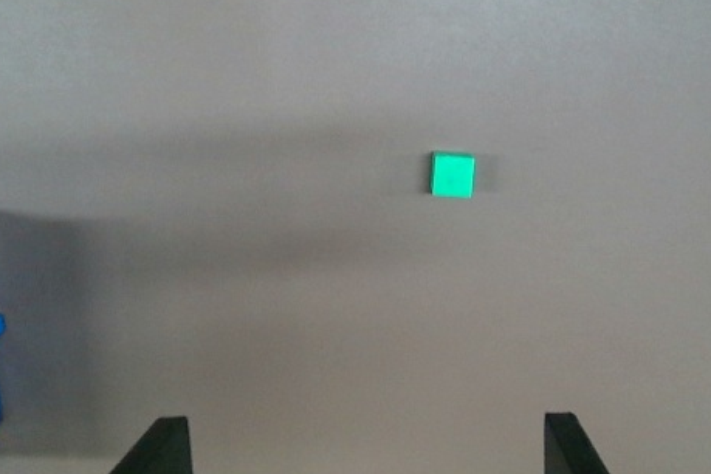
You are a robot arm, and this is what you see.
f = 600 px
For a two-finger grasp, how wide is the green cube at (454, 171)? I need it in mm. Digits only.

38

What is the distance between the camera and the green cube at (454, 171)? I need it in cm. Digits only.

53.4

